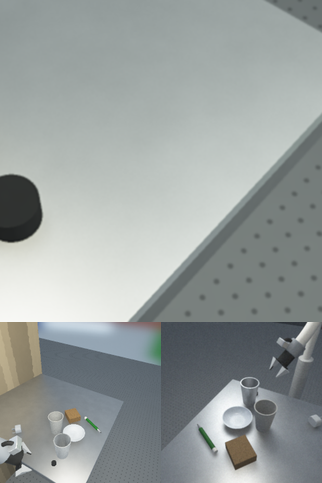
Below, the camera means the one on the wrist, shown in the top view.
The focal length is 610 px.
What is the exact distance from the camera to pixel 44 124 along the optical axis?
9.85 inches

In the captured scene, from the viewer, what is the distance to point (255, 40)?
284 mm

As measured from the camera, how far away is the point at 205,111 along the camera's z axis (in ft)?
0.85

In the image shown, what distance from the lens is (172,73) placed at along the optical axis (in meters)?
0.27

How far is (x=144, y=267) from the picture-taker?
219 mm

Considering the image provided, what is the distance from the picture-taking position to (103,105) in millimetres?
258

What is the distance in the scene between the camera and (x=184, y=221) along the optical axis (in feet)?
0.76
